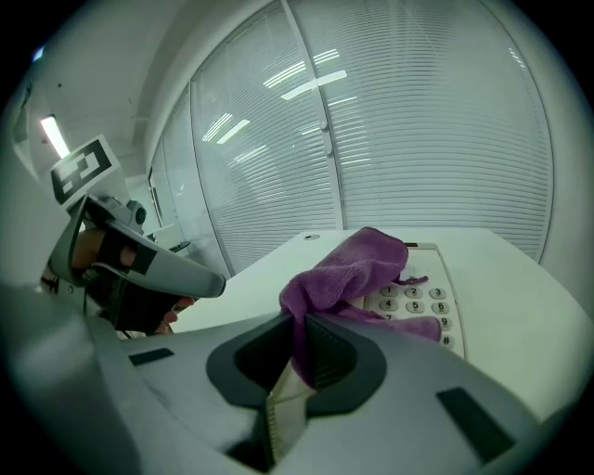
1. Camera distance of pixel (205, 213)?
About 1.115 metres.
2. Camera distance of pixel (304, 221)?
About 0.685 metres.
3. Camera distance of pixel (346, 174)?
About 0.520 metres.
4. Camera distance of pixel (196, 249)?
About 1.552 metres.
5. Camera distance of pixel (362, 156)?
About 0.462 metres.
